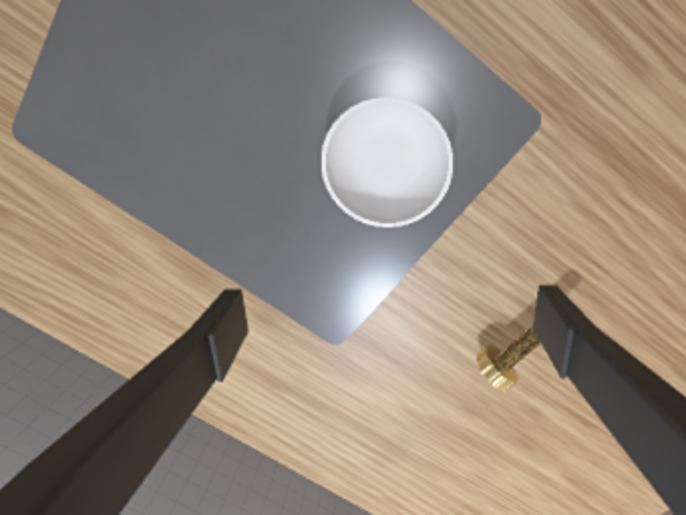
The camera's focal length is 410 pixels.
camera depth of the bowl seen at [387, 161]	301 mm
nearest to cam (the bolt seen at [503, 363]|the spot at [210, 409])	the bolt seen at [503, 363]
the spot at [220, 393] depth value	439 mm
